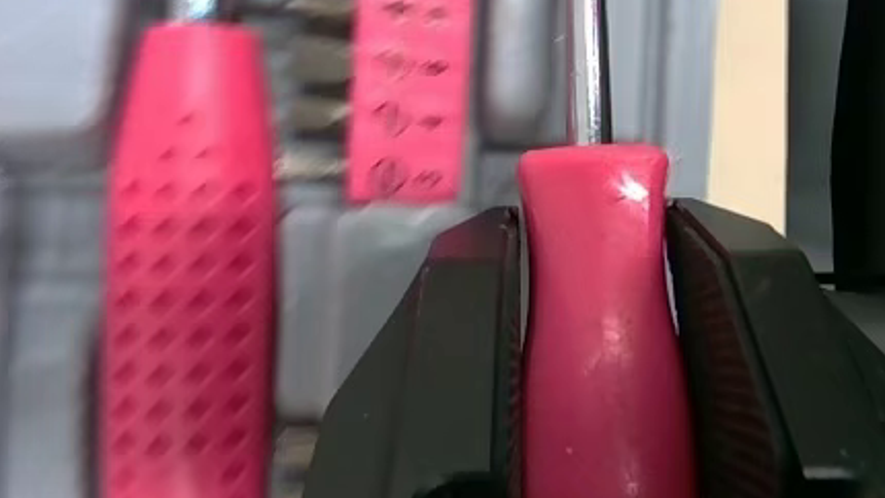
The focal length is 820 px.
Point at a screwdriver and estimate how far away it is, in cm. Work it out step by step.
Pixel: (190, 241)
Edges: (113, 157), (272, 160)
Size in pixels = sqrt((272 - 113)**2 + (160 - 157)**2) = 159 px
Real size ~ 2.0 cm
Depth = focal length * real size / size in pixels = 820 * 2.0 / 159 = 10.3 cm
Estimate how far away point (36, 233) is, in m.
0.107
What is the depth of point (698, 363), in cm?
8.2
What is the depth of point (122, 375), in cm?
10.5
